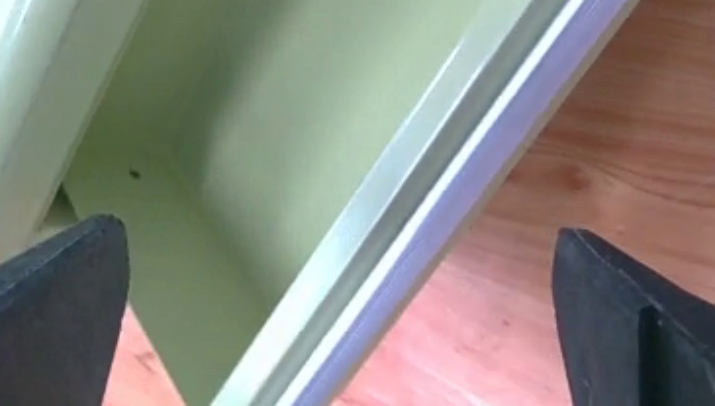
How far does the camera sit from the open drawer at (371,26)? 26.9 cm or so.
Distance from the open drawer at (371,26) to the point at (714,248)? The distance is about 13.0 cm.
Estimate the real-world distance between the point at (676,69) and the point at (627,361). Roughly 19.7 cm.
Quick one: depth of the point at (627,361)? 10.4 cm.
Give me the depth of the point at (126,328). Looks like 50.6 cm.
